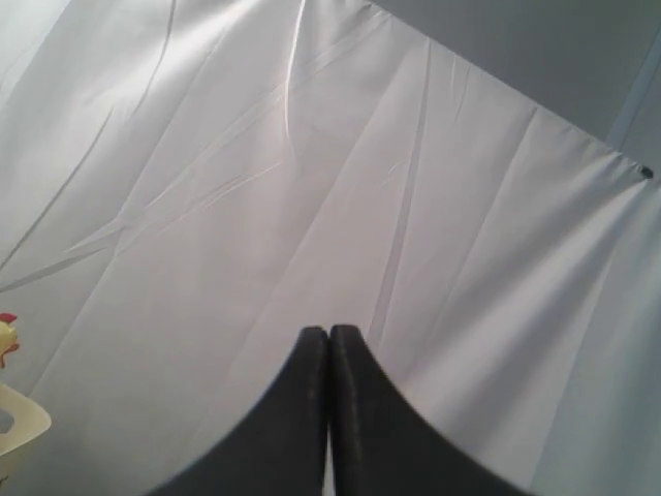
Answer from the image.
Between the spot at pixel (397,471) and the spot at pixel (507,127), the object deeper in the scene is the spot at pixel (507,127).
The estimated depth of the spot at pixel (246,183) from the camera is 84.5 cm.
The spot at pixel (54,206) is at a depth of 80.3 cm.
